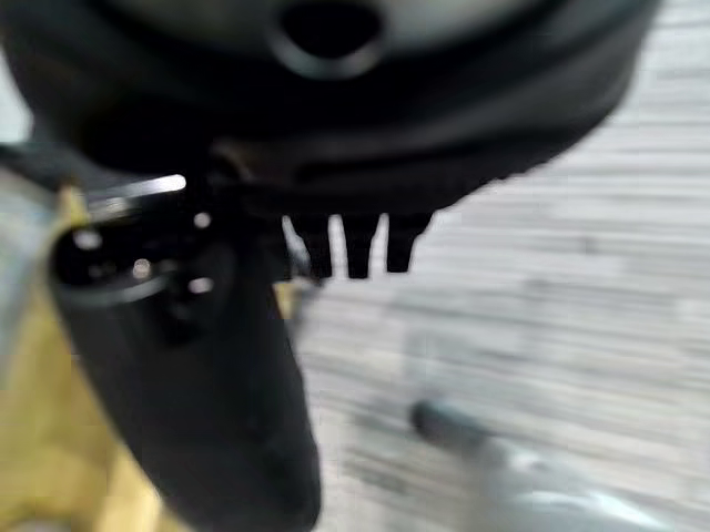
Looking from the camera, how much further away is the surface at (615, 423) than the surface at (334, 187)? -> 0.405 meters
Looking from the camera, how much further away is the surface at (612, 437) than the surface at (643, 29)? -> 0.405 meters
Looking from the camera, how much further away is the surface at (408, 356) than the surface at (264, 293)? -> 0.541 meters
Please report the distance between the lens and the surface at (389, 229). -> 0.123 meters
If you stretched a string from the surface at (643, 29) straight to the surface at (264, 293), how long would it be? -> 0.080 meters
